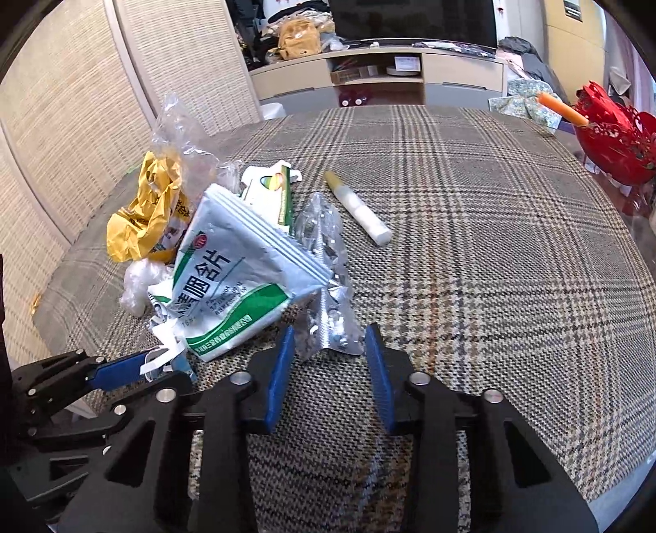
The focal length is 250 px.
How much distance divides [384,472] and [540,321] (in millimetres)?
122

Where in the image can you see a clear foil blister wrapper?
[328, 260]

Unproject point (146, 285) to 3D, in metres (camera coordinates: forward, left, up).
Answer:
(0.156, 0.138, -0.012)

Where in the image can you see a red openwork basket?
(614, 135)

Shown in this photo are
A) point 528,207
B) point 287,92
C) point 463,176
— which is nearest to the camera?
point 528,207

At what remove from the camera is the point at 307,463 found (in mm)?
95

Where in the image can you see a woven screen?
(62, 123)

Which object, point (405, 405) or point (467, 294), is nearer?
point (405, 405)

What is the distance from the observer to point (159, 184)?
6.09 inches

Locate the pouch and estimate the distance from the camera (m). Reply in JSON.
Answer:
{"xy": [234, 283], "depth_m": 0.116}

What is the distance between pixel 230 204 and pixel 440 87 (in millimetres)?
1441

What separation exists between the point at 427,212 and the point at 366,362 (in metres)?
0.123

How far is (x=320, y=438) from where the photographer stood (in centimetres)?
10.3

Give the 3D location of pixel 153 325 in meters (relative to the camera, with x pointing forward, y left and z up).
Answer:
(0.123, 0.105, -0.034)

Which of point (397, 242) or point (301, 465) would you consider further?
point (397, 242)

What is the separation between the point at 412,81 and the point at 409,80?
0.019 meters

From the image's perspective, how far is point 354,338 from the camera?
0.125 m

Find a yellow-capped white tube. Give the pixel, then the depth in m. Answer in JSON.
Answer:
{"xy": [360, 209], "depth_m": 0.182}

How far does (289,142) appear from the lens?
0.320 metres

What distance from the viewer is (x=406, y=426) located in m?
0.062

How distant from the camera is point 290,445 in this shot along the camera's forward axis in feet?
0.335

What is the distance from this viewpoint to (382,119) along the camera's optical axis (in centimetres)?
32.5

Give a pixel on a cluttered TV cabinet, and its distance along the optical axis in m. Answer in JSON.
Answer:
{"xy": [389, 70], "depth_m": 1.071}
